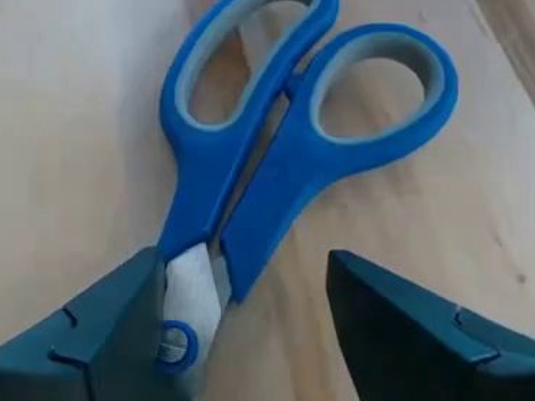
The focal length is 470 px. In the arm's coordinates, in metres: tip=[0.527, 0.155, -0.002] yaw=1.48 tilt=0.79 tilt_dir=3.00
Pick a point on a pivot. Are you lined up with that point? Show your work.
Pivot: at (175, 346)
Spot straight below the gripper: (252, 267)
Error right in the picture ≈ -0.017 m
Error up in the picture ≈ -0.019 m
Picture right, in the arm's axes = (cos(yaw), sin(yaw)) = (cos(1.48), sin(1.48)) = (0.091, 0.996)
Picture up, in the arm's axes = (-sin(yaw), cos(yaw)) = (-0.996, 0.091)
Move = error right · picture right + error up · picture up = -0.017 · (0.091, 0.996) + (-0.019) · (-0.996, 0.091) = (0.017, -0.019) m
New position = tip + move = (0.527, 0.155) + (0.017, -0.019) = (0.544, 0.136) m
Length of the move = √(0.017² + (-0.019)²) = 0.025 m
Lined up (within 0.02 m)? 0.025 ≥ 0.02, so no
